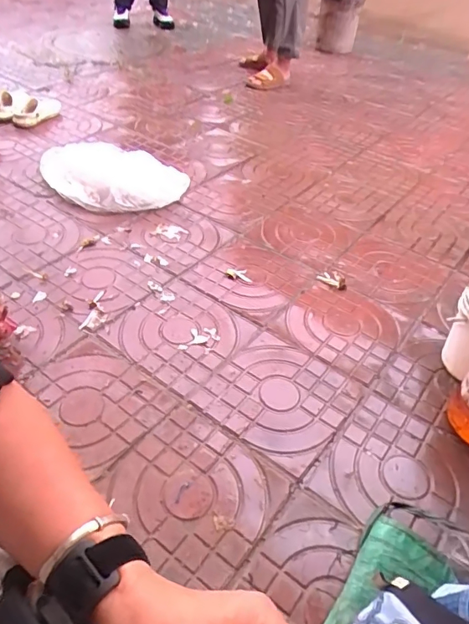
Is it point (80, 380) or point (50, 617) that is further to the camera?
point (80, 380)

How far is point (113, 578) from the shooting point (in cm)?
28.8

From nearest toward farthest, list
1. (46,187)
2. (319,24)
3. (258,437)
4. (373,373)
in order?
(258,437)
(373,373)
(46,187)
(319,24)

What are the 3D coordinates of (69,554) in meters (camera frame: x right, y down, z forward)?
(-0.104, 0.153, 0.296)

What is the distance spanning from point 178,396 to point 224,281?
0.422 meters

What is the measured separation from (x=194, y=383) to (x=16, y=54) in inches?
80.19

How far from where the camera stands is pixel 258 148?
1809 millimetres

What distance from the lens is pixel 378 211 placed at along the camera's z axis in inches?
64.27

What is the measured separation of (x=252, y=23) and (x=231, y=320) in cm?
170.5

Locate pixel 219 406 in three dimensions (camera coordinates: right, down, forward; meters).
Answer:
(-0.033, 0.214, 1.064)

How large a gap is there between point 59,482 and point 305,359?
0.901 metres

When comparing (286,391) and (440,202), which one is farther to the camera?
(440,202)

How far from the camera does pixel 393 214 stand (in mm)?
1621

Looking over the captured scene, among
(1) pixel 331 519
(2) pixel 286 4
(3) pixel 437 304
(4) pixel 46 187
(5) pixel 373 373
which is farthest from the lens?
(2) pixel 286 4

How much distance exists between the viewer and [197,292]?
1319 mm

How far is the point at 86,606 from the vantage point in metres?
0.281

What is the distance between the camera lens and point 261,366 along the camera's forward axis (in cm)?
114.9

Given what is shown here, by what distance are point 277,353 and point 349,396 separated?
0.205 metres

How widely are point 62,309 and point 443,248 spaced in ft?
3.854

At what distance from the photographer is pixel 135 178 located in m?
1.519

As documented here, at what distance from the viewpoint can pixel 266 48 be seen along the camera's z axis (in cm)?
198.7

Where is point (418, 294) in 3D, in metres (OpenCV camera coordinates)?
(0.533, -0.050, 1.356)

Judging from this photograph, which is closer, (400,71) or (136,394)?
(136,394)
